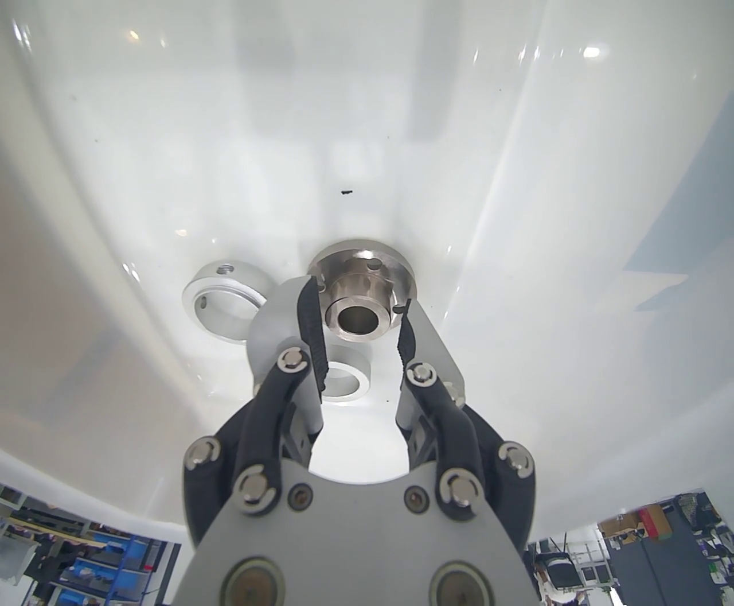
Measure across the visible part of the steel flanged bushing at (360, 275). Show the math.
True size ≈ 4.7 cm
Endpoints: (349, 240), (381, 336)
Size in pixels = sqrt((381 - 349)^2 + (336 - 240)^2) = 101 px
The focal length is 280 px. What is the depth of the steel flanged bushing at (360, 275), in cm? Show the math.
Depth = focal length * true size / size in pixels = 280 * 4.7 / 101 = 13.0 cm
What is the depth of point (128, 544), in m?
3.801
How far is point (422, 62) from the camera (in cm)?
8.2
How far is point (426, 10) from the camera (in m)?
0.073
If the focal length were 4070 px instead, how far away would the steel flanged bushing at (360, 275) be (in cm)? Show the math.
Depth = focal length * true size / size in pixels = 4070 * 4.7 / 101 = 189.4 cm
